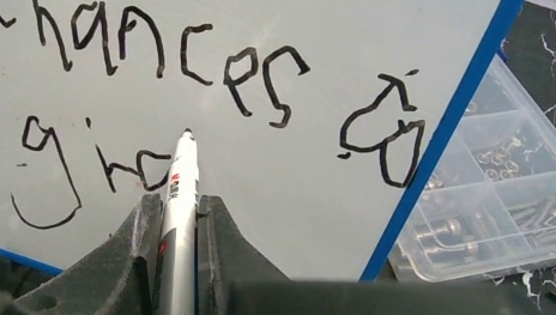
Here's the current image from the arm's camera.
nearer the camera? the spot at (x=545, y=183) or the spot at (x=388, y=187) spot at (x=388, y=187)
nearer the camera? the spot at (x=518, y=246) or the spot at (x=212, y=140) spot at (x=212, y=140)
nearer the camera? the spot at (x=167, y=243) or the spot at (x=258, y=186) spot at (x=167, y=243)
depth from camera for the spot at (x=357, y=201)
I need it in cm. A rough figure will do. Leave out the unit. 20
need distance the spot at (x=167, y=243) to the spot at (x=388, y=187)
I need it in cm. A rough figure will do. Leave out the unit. 11
